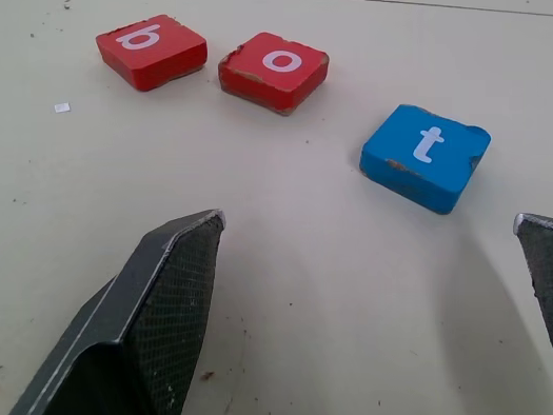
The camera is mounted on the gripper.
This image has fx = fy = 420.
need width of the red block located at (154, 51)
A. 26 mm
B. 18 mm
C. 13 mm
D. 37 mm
D. 37 mm
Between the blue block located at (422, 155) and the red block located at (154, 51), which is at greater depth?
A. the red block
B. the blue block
A. the red block
